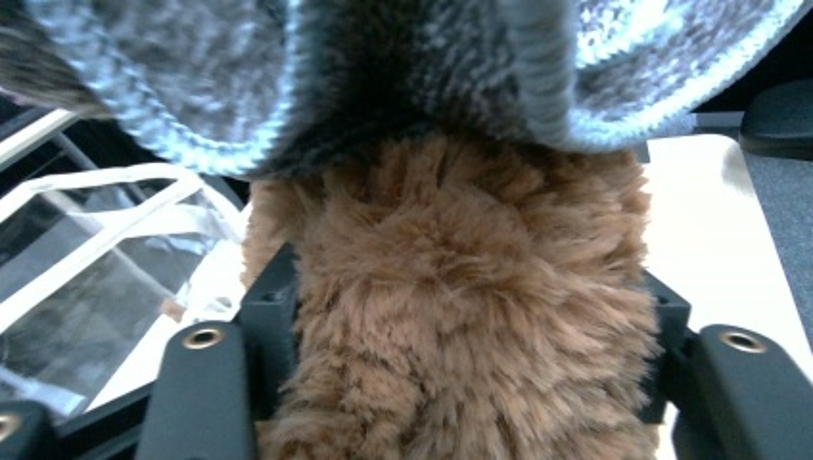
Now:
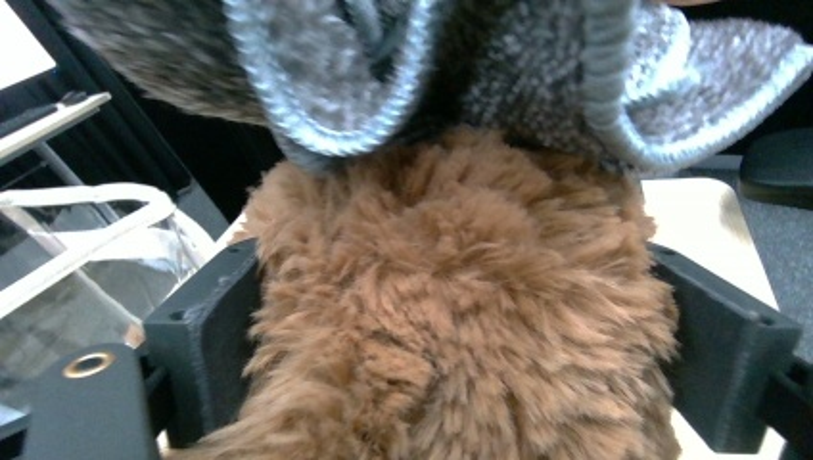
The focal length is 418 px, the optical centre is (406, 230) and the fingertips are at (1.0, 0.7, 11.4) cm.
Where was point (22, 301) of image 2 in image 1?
[66, 279]
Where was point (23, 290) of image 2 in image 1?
[67, 269]
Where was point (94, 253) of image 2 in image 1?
[128, 231]
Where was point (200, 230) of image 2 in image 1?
[227, 203]
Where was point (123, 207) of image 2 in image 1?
[153, 186]
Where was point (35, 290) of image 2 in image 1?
[76, 268]
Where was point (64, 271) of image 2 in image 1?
[101, 249]
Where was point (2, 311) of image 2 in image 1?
[50, 288]
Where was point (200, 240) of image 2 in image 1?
[228, 211]
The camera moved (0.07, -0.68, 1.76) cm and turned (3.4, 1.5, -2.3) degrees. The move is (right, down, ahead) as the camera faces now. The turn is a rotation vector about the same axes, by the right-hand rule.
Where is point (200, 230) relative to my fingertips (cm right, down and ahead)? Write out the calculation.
Match in image 1: (227, 203)
Lens distortion: small
Without the rotation = (227, 203) rotated by (-3.4, -1.5, 2.3) degrees = (215, 220)
Shift in x = 215 - 200 = 15 px
Pixels from centre = 215 - 406 = -191 px
Depth = (focal length * move right - pixels from centre * move ahead) / shift = (418 * 0.07 - (-191) * 1.76) / 15 = (29.26 - (-336.16)) / 15 = 365.42 / 15 = 24.4 cm
Right of the camera = (x - centre x) * depth / focal length = (200 - 406) * 24.4 / 418 = -12.0 cm
Down from the camera = (y - centre y) * depth / focal length = (230 - 230) * 24.4 / 418 = 0.0 cm
From the fingertips = (right, down, depth) - fingertips = (-12.0, 0.0, 24.4) - (1.0, 0.7, 11.4) = (-13.0, -0.7, 13.0) cm
Would closing now pinch that exact spot? no
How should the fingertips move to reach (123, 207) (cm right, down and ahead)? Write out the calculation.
Match in image 1: (153, 186)
Lens distortion: small
Without the rotation = (153, 186) rotated by (-3.4, -1.5, 2.3) degrees = (141, 200)
Shift in x = 141 - 123 = 18 px
Pixels from centre = 141 - 406 = -265 px
Depth = (focal length * move right - pixels from centre * move ahead) / shift = (418 * 0.07 - (-265) * 1.76) / 18 = (29.26 - (-466.4)) / 18 = 495.66 / 18 = 27.5 cm
Right of the camera: about -18.8 cm
Down from the camera: about -1.5 cm
From the fingertips = (right, down, depth) - fingertips = (-18.8, -1.5, 27.5) - (1.0, 0.7, 11.4) = (-19.8, -2.2, 16.1) cm
Would closing now pinch that exact spot? no
